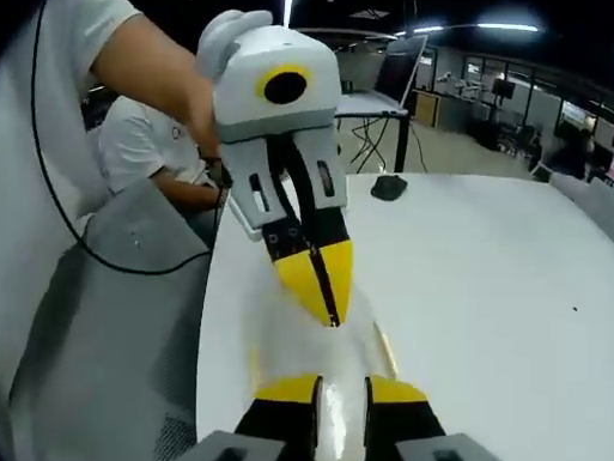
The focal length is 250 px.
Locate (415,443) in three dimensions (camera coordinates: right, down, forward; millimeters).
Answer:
(29, 60, 47)

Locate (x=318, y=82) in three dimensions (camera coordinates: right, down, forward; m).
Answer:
(0.004, -0.085, 0.126)

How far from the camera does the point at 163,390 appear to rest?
21.4 cm

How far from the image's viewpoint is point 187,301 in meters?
0.330

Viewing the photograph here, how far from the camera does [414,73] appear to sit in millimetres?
549

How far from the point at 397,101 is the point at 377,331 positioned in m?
0.625

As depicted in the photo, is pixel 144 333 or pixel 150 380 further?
pixel 144 333

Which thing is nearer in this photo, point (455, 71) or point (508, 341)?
point (508, 341)

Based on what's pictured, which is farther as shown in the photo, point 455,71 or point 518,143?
point 455,71

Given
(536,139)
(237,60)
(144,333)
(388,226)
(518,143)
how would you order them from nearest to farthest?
1. (237,60)
2. (144,333)
3. (388,226)
4. (536,139)
5. (518,143)

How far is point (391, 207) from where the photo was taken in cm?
48.4

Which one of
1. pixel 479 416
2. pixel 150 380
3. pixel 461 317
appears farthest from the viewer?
pixel 461 317

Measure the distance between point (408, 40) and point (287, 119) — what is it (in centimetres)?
76.4

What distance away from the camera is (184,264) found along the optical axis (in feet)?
1.168

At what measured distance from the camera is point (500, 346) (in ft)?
0.736

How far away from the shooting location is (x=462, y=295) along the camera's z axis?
0.299 meters

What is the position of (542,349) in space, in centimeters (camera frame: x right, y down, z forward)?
(31.9, 15.8, 20.2)

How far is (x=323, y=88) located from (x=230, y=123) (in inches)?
2.26

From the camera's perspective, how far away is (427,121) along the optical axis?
413.7cm

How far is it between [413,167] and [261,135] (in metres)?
2.564

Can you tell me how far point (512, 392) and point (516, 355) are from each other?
56 millimetres

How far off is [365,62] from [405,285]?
567.9 centimetres

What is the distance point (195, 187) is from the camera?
2.390 feet
